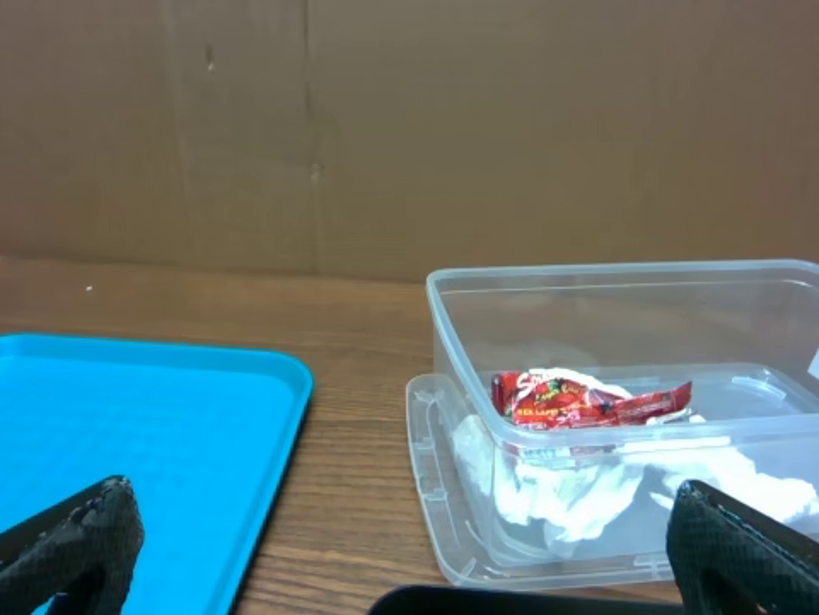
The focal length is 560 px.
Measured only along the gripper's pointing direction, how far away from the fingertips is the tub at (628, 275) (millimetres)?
About 317mm
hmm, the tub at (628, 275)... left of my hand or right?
Right
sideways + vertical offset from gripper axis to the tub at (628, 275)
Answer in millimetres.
Right by 169mm / down by 81mm
